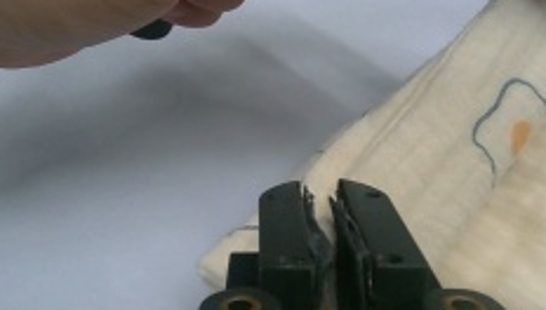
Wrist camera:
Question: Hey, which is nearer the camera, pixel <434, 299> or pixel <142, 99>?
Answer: Pixel <434, 299>

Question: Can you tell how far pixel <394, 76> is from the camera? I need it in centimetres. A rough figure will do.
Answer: 21 cm

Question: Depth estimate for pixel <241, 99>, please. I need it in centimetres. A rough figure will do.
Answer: 21 cm

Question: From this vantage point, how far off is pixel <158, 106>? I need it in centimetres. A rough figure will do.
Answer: 21 cm

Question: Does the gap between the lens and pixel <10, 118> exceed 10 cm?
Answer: Yes

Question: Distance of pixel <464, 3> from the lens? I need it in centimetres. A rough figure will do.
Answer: 23 cm

